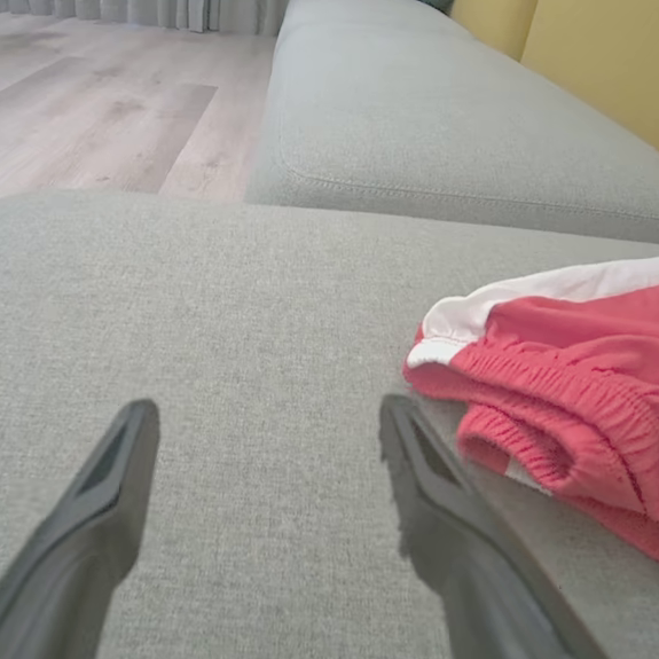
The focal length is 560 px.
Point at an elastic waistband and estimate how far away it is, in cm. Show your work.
Pixel: (564, 421)
Edge pixels: (568, 503), (635, 381)
Size in pixels = sqrt((635 - 568)^2 + (503 - 381)^2) = 139 px
True size: about 4.7 cm
Depth = focal length * true size / size in pixels = 560 * 4.7 / 139 = 18.9 cm
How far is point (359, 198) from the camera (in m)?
0.597
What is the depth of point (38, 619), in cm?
6.4
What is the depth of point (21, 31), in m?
2.904
